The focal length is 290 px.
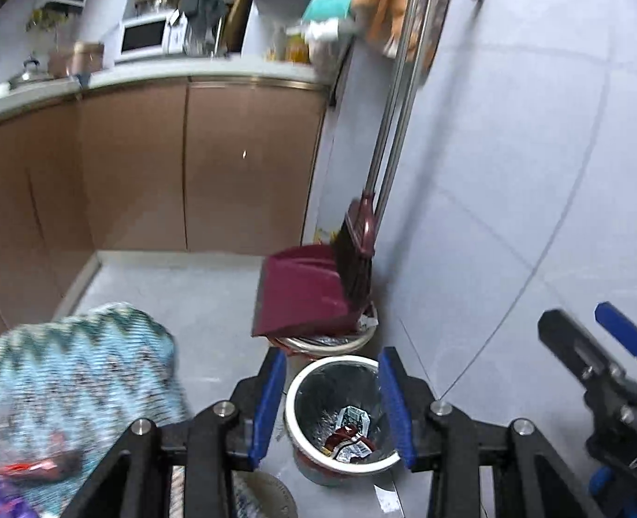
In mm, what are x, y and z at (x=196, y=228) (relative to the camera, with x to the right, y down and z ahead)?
(-457, -120, 998)

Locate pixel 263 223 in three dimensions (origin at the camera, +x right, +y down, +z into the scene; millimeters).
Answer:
(-205, -131, 1044)

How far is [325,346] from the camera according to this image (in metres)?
0.55

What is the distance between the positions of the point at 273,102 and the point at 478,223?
714 mm

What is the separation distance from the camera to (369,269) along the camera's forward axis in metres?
0.50

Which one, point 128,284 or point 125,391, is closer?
point 125,391

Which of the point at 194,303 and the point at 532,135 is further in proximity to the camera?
the point at 194,303

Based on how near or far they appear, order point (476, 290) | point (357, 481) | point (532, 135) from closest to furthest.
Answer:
point (532, 135)
point (476, 290)
point (357, 481)

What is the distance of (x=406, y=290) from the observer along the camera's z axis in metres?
0.60

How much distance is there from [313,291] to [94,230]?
3.160 feet

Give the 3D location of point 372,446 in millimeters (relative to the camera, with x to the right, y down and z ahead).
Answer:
(114, 405, 518)

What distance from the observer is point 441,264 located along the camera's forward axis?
486 mm

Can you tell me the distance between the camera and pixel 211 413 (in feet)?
0.23

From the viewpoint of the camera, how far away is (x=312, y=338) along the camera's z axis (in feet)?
1.83

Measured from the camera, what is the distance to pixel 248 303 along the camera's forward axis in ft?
3.31

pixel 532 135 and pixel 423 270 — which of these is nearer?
pixel 532 135

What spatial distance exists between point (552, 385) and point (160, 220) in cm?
116.6

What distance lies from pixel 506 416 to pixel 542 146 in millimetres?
366

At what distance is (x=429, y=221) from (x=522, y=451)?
52.4 cm

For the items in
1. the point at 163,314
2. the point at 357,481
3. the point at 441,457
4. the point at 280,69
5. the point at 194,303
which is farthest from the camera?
the point at 194,303

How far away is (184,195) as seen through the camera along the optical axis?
0.92m

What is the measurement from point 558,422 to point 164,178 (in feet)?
3.79

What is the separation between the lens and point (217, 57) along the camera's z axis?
96.4 centimetres
